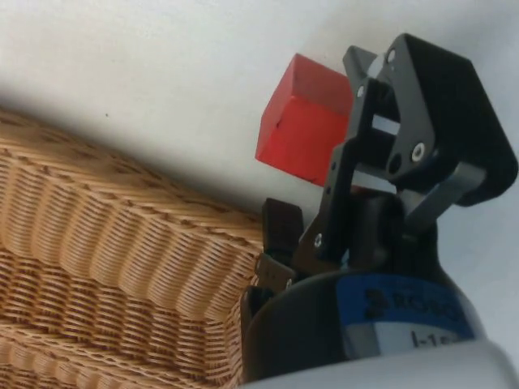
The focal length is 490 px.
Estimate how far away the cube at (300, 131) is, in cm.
28.7
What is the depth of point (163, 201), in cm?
30.3
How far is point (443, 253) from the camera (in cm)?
38.7
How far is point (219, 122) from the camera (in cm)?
32.4
